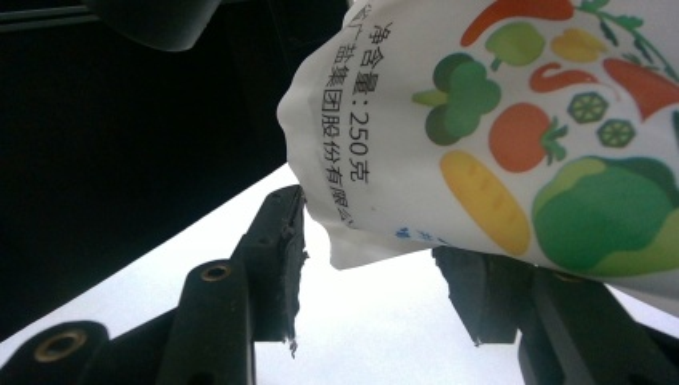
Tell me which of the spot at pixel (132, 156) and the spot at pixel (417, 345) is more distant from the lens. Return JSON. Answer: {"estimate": "spot at pixel (132, 156)"}
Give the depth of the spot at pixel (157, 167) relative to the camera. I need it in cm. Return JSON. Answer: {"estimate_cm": 104.4}
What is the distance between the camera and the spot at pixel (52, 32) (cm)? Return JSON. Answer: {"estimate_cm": 86.5}
